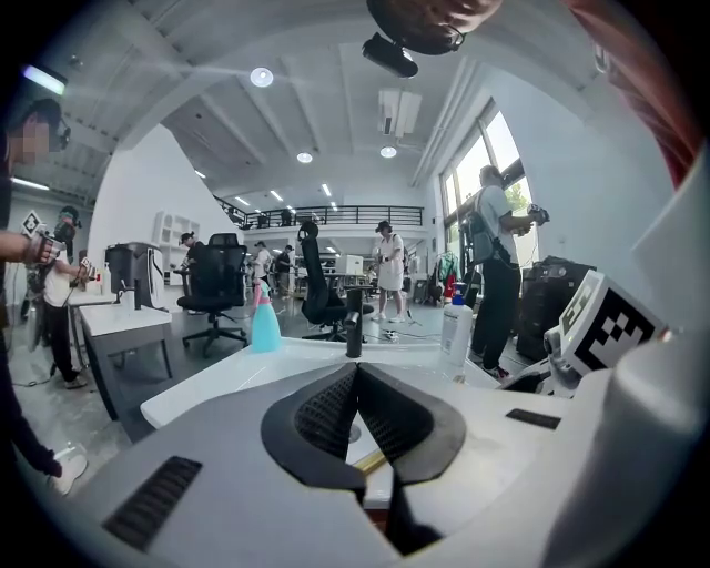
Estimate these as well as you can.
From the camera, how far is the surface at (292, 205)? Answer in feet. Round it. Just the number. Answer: 23
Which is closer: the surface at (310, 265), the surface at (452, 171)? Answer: surface at (310, 265)
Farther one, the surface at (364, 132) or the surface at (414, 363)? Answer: surface at (364, 132)
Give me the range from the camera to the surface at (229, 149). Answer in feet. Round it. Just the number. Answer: 16
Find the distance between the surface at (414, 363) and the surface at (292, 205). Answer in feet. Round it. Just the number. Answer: 27
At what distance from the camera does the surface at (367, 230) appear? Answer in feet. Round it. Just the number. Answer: 22
